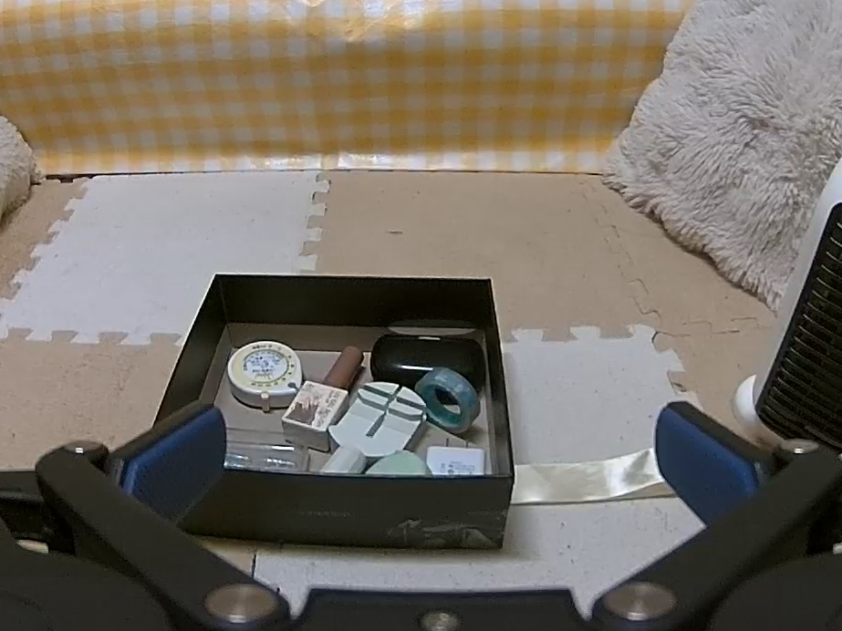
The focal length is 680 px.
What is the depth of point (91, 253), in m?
0.60
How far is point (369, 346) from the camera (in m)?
0.50
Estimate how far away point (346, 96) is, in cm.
70.1
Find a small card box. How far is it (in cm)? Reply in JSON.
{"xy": [311, 412], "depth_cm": 41.7}
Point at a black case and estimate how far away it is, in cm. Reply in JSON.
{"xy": [430, 356], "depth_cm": 46.0}
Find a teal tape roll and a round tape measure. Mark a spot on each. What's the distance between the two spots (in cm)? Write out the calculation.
Teal tape roll: pixel (448, 398), depth ≈ 44.3 cm
Round tape measure: pixel (265, 371), depth ≈ 45.2 cm
Gap across the image ≈ 12.7 cm
Depth gap = 45.2 − 44.3 = 0.9 cm
Distance = √(gap across the image² + depth gap²) = √(12.7² + 0.9²) = 12.7 cm
